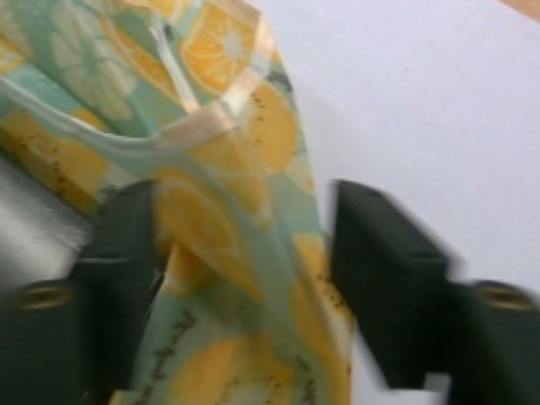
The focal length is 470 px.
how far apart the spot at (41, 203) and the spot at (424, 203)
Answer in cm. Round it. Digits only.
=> 18
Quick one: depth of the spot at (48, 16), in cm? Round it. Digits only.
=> 14
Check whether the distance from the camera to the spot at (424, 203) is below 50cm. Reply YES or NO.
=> YES
